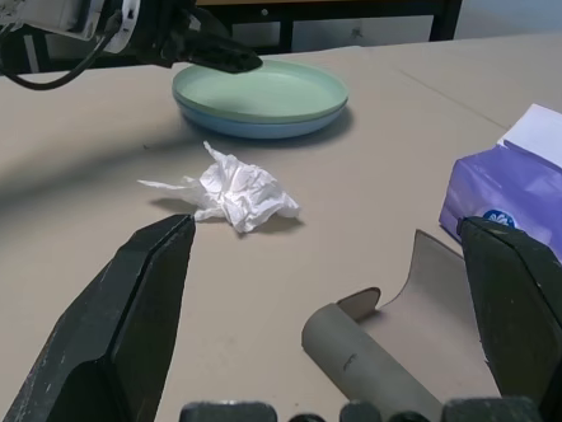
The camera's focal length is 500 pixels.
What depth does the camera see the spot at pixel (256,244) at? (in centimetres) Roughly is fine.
35 centimetres or so.

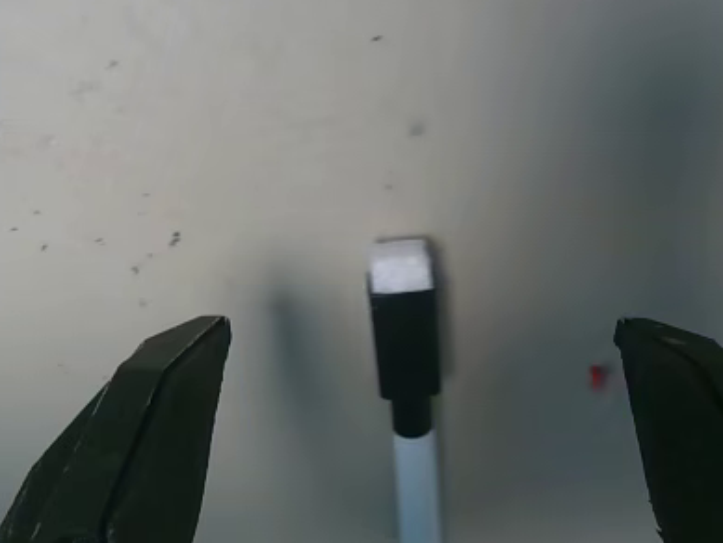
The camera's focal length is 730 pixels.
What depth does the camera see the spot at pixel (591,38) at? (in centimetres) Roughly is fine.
12 centimetres or so.

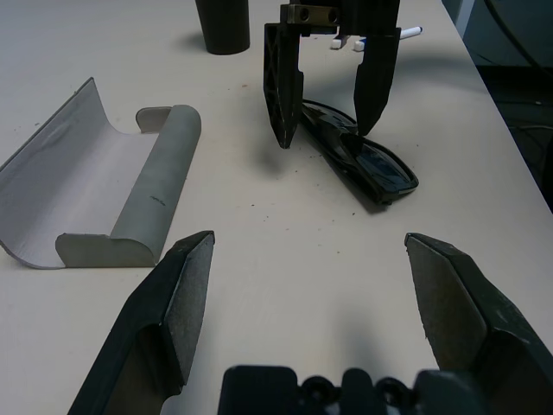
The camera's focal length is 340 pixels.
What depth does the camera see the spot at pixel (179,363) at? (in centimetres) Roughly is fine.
8 centimetres or so.

